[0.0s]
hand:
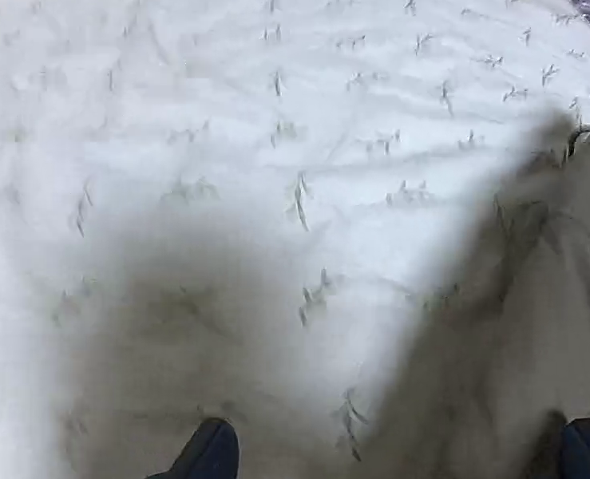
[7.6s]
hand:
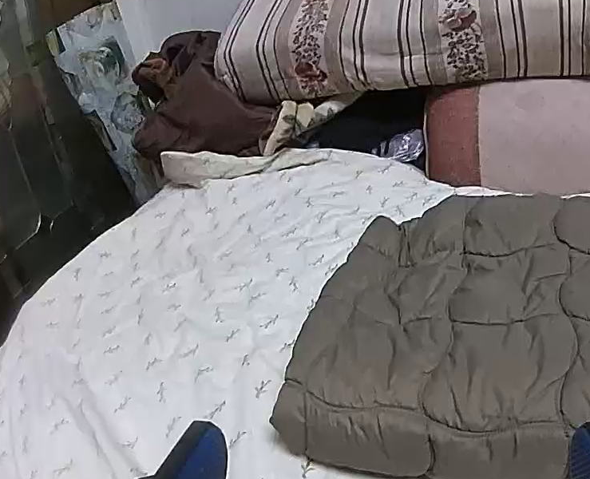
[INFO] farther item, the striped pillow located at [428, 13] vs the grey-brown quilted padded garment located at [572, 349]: The striped pillow.
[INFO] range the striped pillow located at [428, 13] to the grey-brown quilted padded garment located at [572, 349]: 66.5 centimeters.
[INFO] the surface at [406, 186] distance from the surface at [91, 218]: 85.6 centimeters.
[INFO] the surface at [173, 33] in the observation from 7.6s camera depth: 127.3 centimeters.
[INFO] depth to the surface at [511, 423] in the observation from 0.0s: 10.7 centimeters.
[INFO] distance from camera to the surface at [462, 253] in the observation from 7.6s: 44.7 centimeters.
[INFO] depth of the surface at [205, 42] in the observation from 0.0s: 30.5 centimeters.
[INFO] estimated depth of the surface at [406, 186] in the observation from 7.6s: 83.1 centimeters.
